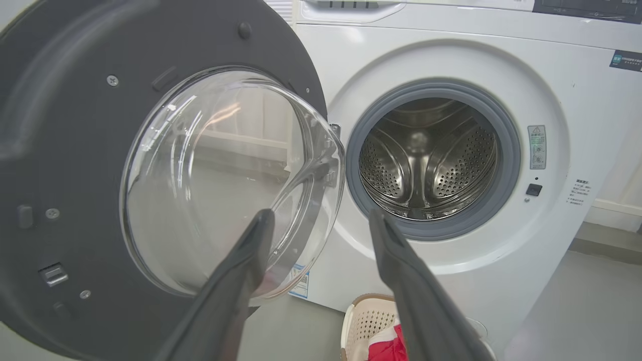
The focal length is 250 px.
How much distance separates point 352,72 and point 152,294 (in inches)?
17.47

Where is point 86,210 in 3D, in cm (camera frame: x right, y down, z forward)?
(-16.6, 2.6, 16.8)

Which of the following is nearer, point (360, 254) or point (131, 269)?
point (131, 269)

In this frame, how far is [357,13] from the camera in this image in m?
0.438

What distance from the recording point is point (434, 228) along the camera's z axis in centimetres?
53.6

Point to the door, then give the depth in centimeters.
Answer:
(60,150), 14.8 centimeters

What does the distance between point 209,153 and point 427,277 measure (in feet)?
0.726

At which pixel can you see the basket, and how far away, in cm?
(364, 315), 58.4 cm

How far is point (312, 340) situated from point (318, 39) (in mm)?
685

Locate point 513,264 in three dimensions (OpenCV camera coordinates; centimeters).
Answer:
(38.8, 18.1, 48.1)

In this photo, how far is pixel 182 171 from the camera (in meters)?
0.215

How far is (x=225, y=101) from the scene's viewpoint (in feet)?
0.804

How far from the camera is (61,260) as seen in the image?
15.7cm

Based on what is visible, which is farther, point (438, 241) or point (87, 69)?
point (438, 241)

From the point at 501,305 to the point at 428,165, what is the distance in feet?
1.425

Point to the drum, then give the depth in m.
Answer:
(426, 160), 0.818 m

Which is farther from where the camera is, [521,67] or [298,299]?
[298,299]

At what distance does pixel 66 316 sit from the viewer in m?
0.162

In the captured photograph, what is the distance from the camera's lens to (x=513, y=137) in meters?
0.426

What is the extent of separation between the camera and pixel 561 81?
0.369 m
